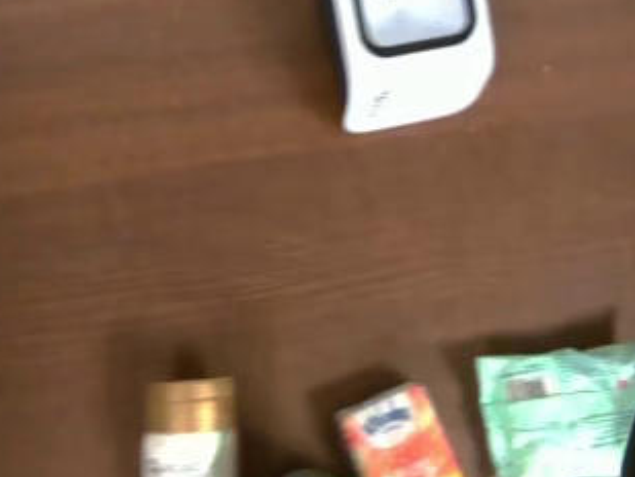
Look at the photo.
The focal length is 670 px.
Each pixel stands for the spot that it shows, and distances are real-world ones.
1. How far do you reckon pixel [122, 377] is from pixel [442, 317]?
That's roughly 7.8 in.
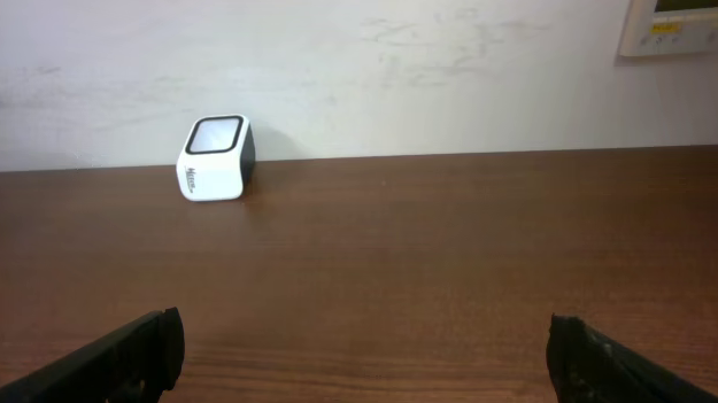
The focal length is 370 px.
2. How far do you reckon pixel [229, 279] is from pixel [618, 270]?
That's roughly 15.0 in.
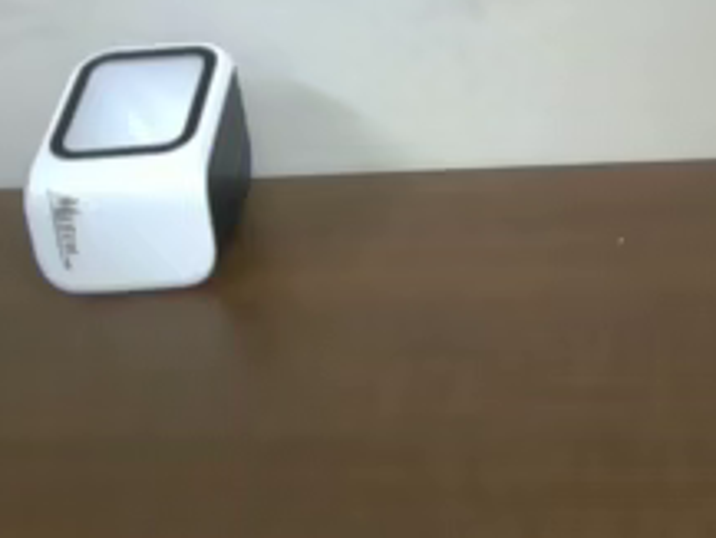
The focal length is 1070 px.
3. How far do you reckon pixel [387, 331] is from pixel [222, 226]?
That's roughly 4.7 in.
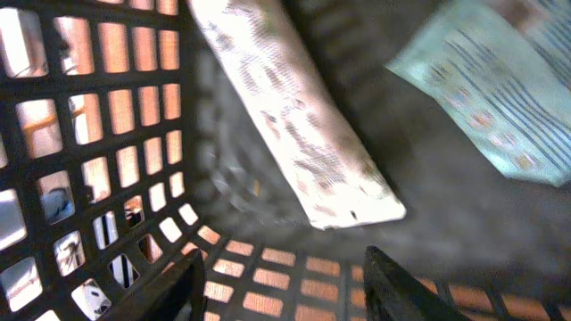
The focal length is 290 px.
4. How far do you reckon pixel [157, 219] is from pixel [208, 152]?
That's roughly 2.6 in.
